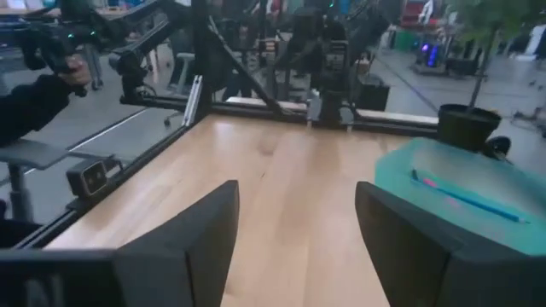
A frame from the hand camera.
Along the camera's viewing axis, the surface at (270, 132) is 72.3 cm out.
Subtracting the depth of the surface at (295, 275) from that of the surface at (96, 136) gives 223.9 cm.
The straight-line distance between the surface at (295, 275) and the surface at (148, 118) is 309.3 cm.
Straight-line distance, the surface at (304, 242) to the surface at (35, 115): 59.4 cm.
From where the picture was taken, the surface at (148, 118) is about 303.9 cm away.
